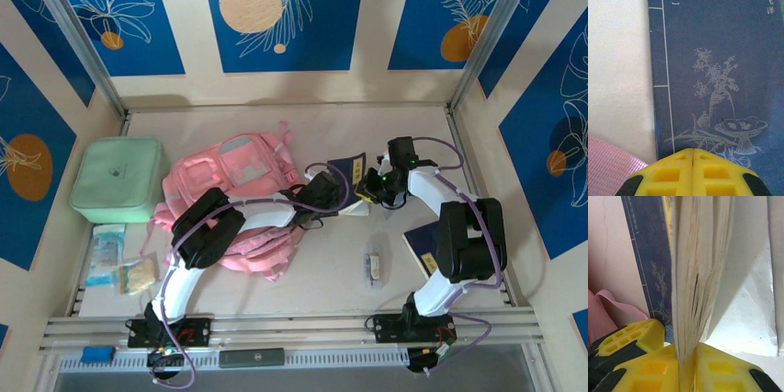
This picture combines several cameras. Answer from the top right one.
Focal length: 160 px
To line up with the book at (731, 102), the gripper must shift right.
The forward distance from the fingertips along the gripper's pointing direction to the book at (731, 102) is 0.8in.
